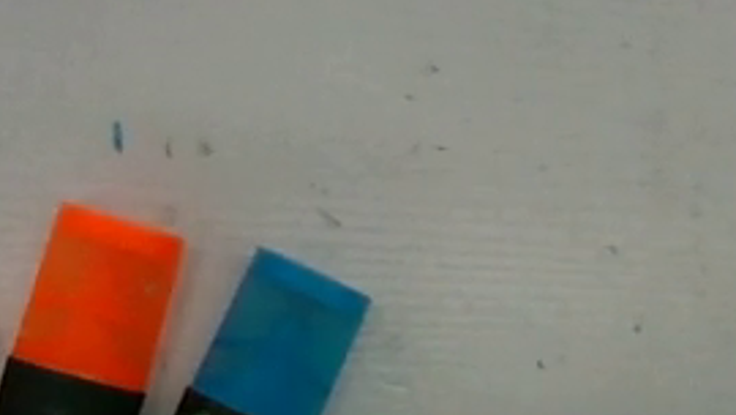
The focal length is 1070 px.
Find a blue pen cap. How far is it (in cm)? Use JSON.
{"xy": [290, 323], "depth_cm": 21.2}
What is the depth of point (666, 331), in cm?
24.0
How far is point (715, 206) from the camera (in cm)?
24.3
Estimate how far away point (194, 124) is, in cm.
22.6
